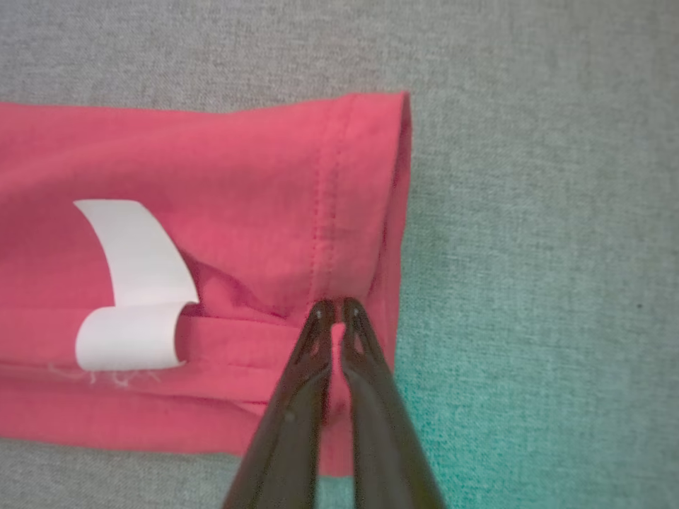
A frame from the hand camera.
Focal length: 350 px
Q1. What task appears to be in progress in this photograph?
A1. A gripper appears to be handling a folded piece of cloth.

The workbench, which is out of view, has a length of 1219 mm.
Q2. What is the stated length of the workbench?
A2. 1219 mm

Q3. Let me know the depth of the point at (15, 399).
A3. It's 103mm away.

Q4. Estimate the distance from the camera to the point at (39, 47).
A4. 131mm from the camera.

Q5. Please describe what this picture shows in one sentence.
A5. A folded pinkish-red piece of fabric with a curled white label lies on a grey woven surface, with dark gripper jaws positioned at its edge.

Q6. Tell me how far into the scene the curled white label at pixel (126, 282) sits, measured from the camera.
A6. Close to 101mm.

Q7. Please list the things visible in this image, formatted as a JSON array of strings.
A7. ["folded pinkish-red fabric", "curled white label", "dark gripper jaws", "grey woven surface"]

